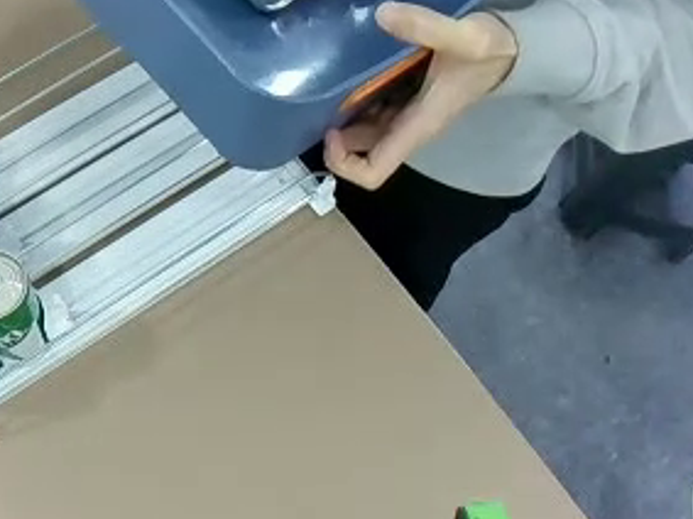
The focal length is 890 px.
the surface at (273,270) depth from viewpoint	29.9 in
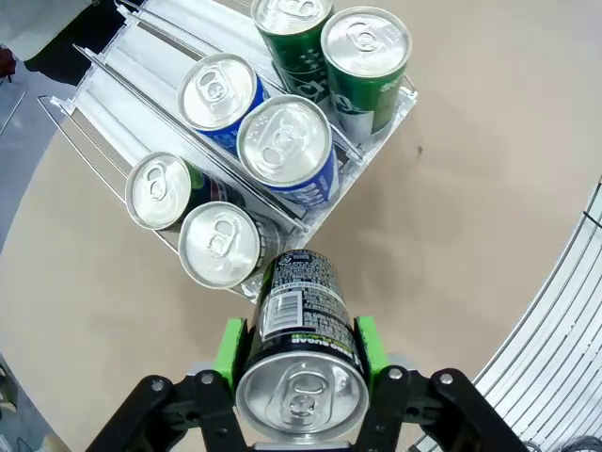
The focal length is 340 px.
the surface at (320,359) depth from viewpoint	4.2 in
